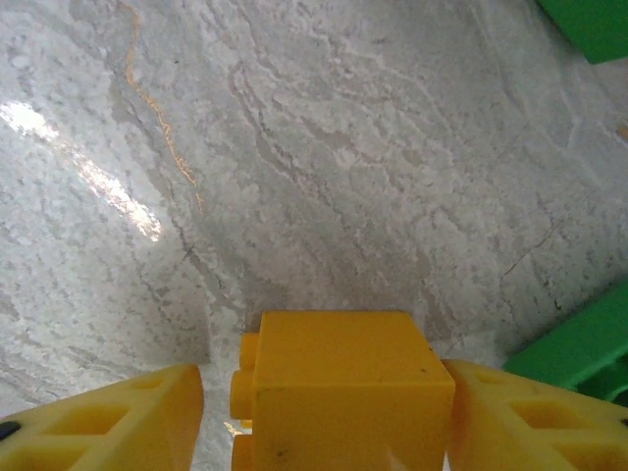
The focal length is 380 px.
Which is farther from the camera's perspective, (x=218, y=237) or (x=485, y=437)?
(x=218, y=237)

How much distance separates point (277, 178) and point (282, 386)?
46 mm

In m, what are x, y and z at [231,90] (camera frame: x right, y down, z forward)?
(-0.019, -0.033, 0.086)

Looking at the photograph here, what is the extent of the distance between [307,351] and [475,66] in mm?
75

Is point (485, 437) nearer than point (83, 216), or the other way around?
point (485, 437)

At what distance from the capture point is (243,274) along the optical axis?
0.316 feet

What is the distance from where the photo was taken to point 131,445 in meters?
0.061

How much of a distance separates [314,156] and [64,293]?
0.232 ft

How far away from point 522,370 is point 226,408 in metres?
0.081

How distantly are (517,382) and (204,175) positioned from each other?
0.266 feet

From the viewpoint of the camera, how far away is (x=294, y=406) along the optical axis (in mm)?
70

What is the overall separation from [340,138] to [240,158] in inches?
0.94

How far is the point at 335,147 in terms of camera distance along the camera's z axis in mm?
90

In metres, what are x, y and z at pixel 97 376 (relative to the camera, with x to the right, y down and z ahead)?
(-0.058, 0.037, 0.101)

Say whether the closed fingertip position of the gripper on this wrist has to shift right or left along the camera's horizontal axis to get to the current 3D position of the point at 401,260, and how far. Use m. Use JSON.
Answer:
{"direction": "right", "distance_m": 0.021}

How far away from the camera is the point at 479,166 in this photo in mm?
94

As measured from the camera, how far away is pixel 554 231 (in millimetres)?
99

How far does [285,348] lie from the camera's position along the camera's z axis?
0.267 ft

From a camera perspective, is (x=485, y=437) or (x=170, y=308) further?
(x=170, y=308)

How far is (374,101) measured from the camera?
0.290 feet

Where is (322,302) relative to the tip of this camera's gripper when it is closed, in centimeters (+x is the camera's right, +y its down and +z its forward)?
(0.1, -1.8, 0.7)

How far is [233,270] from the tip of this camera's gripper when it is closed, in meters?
0.035

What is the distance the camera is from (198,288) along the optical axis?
0.097 meters

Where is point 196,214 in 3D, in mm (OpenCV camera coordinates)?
(-28, -5, 92)
